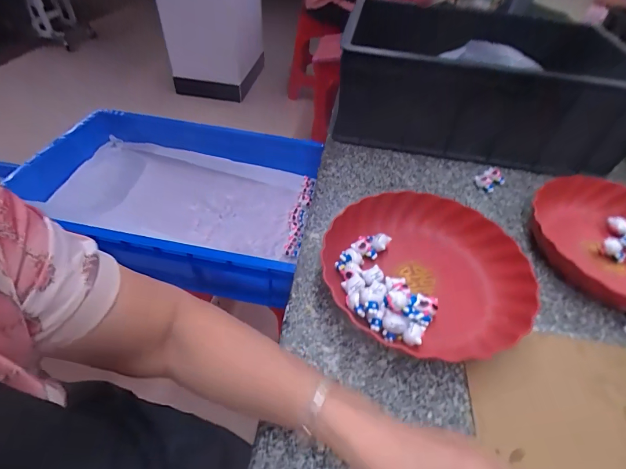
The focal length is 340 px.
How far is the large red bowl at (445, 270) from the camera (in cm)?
42.1
